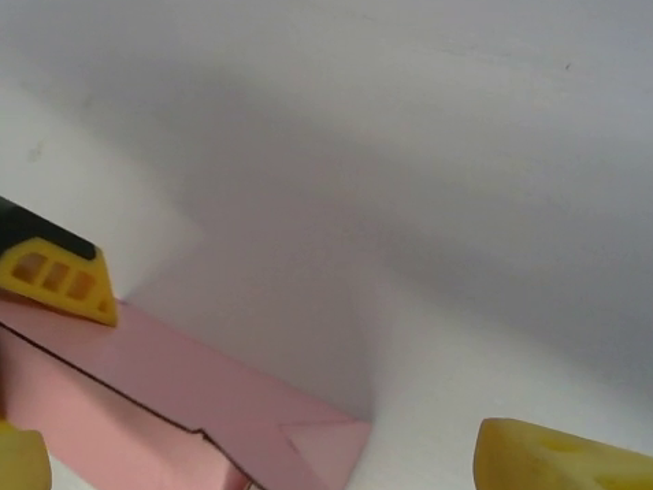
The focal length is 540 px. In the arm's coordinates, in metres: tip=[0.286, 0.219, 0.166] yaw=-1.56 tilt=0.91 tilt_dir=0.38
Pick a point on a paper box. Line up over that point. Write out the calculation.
Paper box: pixel (223, 478)
Spot straight below the gripper: (406, 447)
Gap right in the image ~ -0.024 m
Gap up in the image ~ -0.008 m
Image right, in the arm's axes = (cos(yaw), sin(yaw)) = (cos(-1.56), sin(-1.56)) = (0.011, -1.000)
Image up, in the arm's axes = (-sin(yaw), cos(yaw)) = (1.000, 0.011)
Move = gap right * image right + gap up * image up = -0.024 * (0.011, -1.000) + (-0.008) * (1.000, 0.011) = (-0.008, 0.024) m
Target = tip + move = (0.286, 0.219) + (-0.008, 0.024) = (0.278, 0.243) m
Length of the move = sqrt((-0.008)**2 + 0.024**2) = 0.025 m
Lined up before the move (within 0.02 m)? 0.025 >= 0.02, so no
